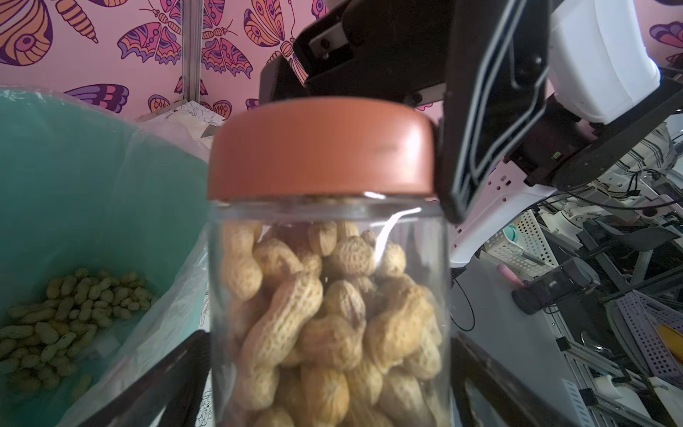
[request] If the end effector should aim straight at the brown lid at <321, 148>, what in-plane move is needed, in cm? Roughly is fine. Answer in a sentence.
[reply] The in-plane displacement between the gripper axis and the brown lid at <321, 148> amounts to 0 cm left and 7 cm up.
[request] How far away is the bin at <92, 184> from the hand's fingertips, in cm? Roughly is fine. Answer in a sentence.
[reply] The straight-line distance between the gripper tips and the bin at <92, 184> is 29 cm.
